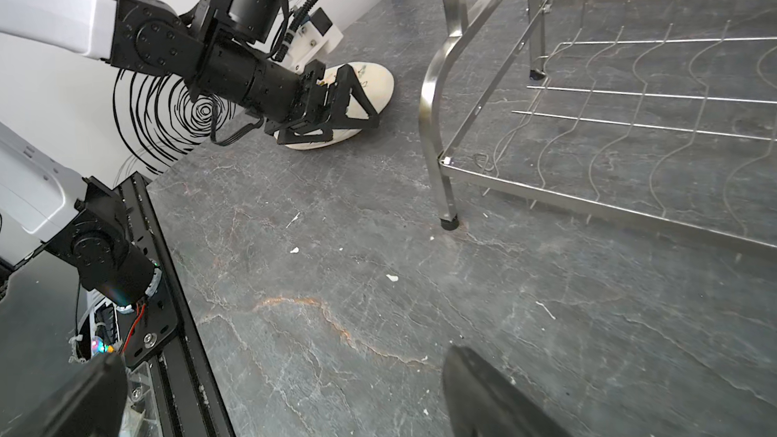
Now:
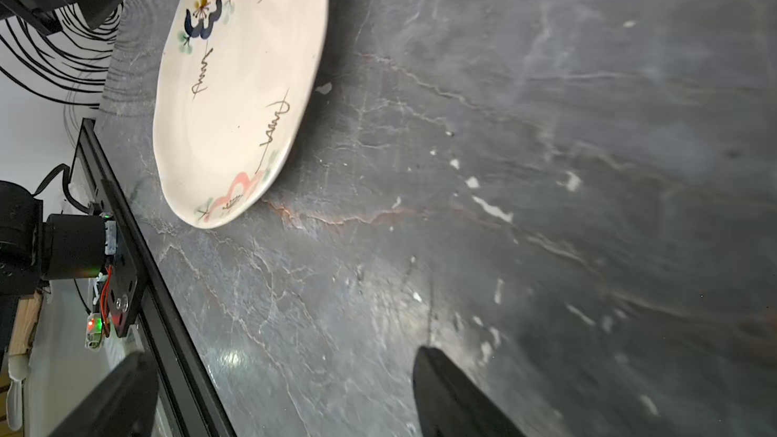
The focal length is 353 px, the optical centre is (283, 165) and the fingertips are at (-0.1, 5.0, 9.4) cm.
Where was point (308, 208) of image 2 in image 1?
[364, 338]
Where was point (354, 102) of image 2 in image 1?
[411, 295]
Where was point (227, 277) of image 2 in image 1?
[277, 357]
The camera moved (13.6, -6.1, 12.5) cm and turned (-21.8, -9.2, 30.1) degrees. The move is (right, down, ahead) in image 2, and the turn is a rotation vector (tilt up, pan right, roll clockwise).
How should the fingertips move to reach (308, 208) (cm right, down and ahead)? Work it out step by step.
Match in image 1: (364, 338)
Lens distortion: small
Without the rotation = (364, 338) rotated by (21.8, 9.2, -30.1) degrees = (458, 128)
Parallax in x = 458 − 308 = 150 px
Pixels from centre = 458 − 283 = 175 px
Depth = (focal length × move right − pixels from centre × move ahead) / parallax = (353 × 13.6 − 175 × 12.5) / 150 = (4800.8 − 2187.5) / 150 = 2613.3 / 150 = 17.4 cm
Right of the camera = (x − centre x) × depth / focal length = (308 − 283) × 17.4 / 353 = 1.2 cm
Down from the camera = (y − centre y) × depth / focal length = (208 − 165) × 17.4 / 353 = 2.1 cm
Offset = (right, down, depth) − fingertips = (1.2, 2.1, 17.4) − (-0.1, 5.0, 9.4) = (1.3, -2.9, 8.0) cm
Is that point where the fingertips would close? no
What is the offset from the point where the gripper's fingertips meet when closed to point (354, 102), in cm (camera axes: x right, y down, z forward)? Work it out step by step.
Match in image 1: (411, 295)
Lens distortion: small
Without the rotation = (411, 295) rotated by (21.8, 9.2, -30.1) degrees = (490, 66)
Parallax in x = 490 − 354 = 136 px
Pixels from centre = 490 − 283 = 207 px
Depth = (focal length × move right − pixels from centre × move ahead) / parallax = (353 × 13.6 − 207 × 12.5) / 136 = (4800.8 − 2587.5) / 136 = 2213.3 / 136 = 16.3 cm
Right of the camera ≈ 3.3 cm
Down from the camera ≈ -2.7 cm
Offset = (right, down, depth) − fingertips = (3.3, -2.7, 16.3) − (-0.1, 5.0, 9.4) = (3.4, -7.7, 6.9) cm
Is that point where the fingertips would close? no
